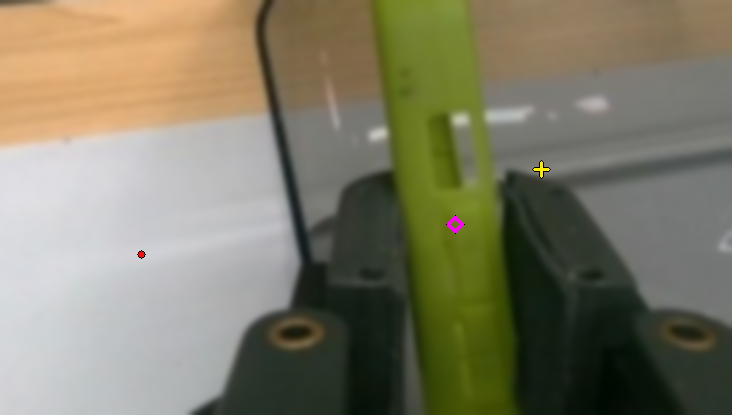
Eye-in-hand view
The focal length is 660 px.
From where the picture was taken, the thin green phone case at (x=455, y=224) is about 3.6 inches away.
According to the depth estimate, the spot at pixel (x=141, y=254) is 8.2 inches from the camera.
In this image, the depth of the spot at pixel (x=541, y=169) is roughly 9.2 inches.
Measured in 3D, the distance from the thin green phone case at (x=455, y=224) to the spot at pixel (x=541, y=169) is 5.9 inches.
